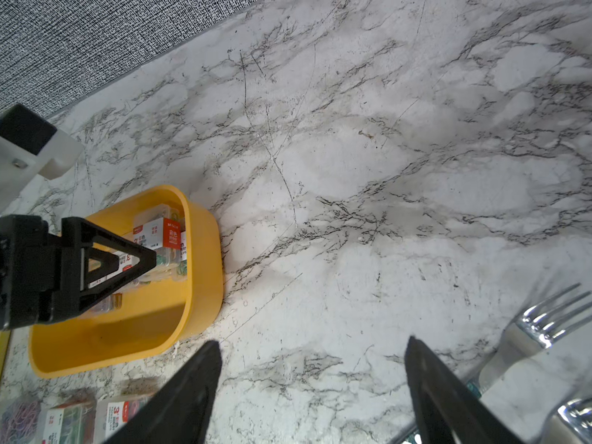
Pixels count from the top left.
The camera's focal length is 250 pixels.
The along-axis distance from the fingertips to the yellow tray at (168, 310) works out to 16.7 cm.
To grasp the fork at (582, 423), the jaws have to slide right.
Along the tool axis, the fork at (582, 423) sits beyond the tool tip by 3.5 cm.
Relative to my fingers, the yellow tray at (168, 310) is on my left.
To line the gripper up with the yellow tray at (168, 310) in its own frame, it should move 18.5 cm to the left and 15.2 cm down.
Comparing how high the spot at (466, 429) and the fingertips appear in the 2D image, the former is lower.
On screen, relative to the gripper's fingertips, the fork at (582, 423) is lower.
